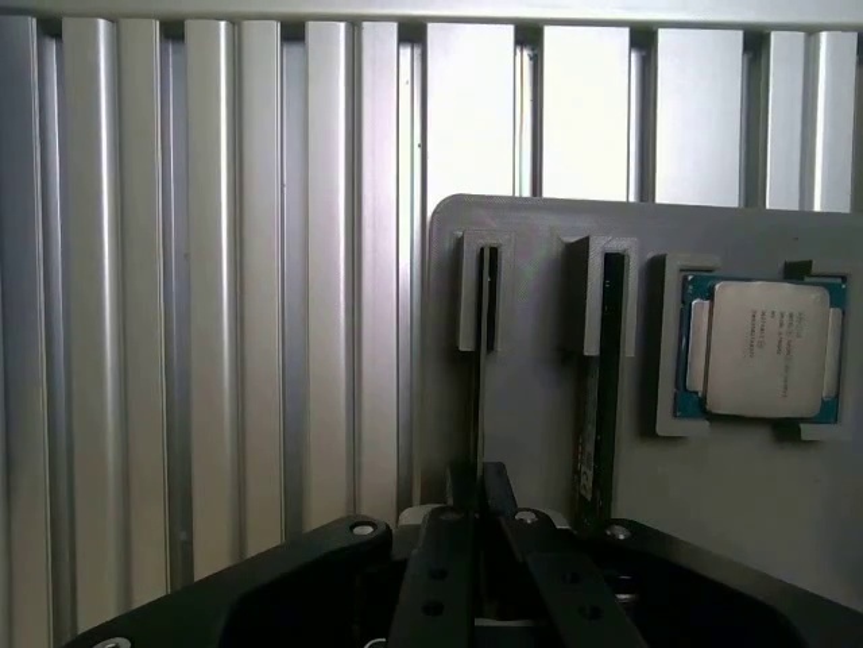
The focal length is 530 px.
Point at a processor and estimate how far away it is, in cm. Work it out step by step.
Position in the image: (765, 347)
Edges: (680, 345), (839, 352)
Span in pixels = √((839 - 680)² + (352 - 345)²) = 159 px
Actual span ≈ 5.1 cm
Depth = focal length × actual span / span in pixels = 530 × 5.1 / 159 = 17.0 cm
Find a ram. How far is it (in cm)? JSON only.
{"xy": [478, 393], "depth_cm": 16.5}
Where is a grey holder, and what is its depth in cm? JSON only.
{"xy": [541, 269], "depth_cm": 17.4}
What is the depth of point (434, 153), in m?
0.181
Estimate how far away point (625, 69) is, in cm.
18.2
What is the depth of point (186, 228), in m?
0.181
